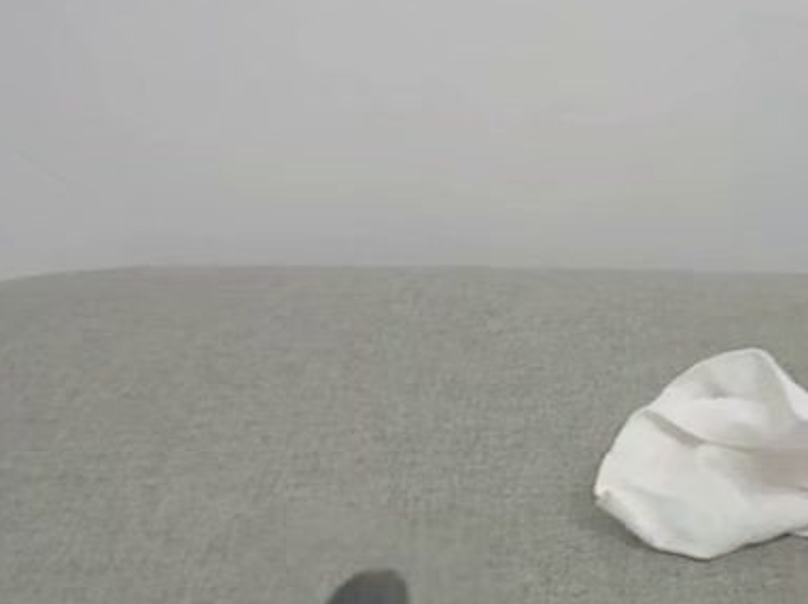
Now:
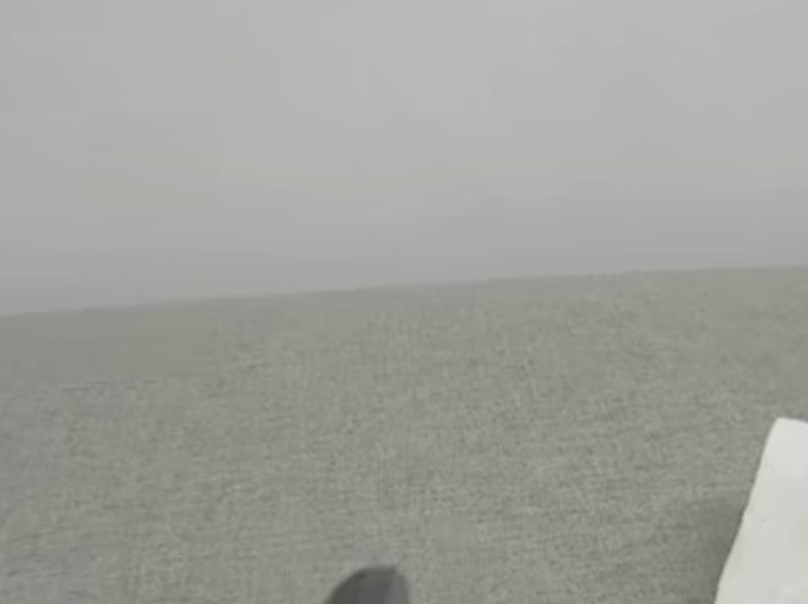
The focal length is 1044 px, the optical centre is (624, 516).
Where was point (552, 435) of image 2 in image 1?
hidden
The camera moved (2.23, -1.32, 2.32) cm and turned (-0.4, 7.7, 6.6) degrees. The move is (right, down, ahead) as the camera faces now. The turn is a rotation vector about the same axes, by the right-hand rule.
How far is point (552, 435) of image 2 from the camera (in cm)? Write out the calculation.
Same point in image 1: hidden, so can't triangulate
Depth by eye ≈ 32.2 cm
